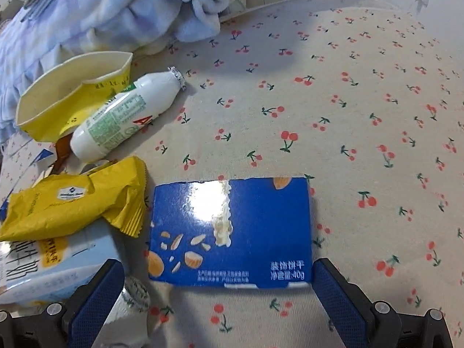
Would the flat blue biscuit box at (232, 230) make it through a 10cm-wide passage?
Yes.
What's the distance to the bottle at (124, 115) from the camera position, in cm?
The bottle at (124, 115) sits about 16.5cm away.
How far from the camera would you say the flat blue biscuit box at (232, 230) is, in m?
Approximately 0.116m.
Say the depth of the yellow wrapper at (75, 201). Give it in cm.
It's about 12.1cm away.
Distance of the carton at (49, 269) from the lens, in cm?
Roughly 10.6cm.
